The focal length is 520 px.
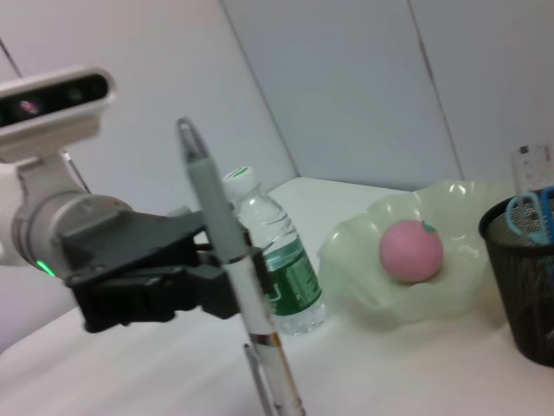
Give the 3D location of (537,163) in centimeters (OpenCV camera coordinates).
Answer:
(18.6, -3.4, 38.6)

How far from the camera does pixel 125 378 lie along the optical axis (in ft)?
1.959

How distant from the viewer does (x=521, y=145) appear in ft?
1.850

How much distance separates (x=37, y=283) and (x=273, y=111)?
0.496 meters

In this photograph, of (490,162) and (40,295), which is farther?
(40,295)

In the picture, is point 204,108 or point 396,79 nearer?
point 396,79

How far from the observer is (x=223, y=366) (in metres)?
0.543

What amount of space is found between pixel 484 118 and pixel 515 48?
0.092 m

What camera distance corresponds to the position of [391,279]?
1.804ft

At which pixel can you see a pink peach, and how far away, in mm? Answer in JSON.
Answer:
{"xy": [409, 252], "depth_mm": 511}

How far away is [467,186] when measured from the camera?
0.573m

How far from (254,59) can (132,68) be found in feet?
0.684

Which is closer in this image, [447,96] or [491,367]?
[491,367]

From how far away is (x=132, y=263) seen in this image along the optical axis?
0.912 ft

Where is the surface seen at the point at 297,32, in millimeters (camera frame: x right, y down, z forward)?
(22, -264, 785)

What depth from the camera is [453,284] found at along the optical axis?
20.13 inches

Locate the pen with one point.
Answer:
[228, 252]

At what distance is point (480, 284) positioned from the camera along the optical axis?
0.430 metres

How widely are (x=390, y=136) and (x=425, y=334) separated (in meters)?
0.341
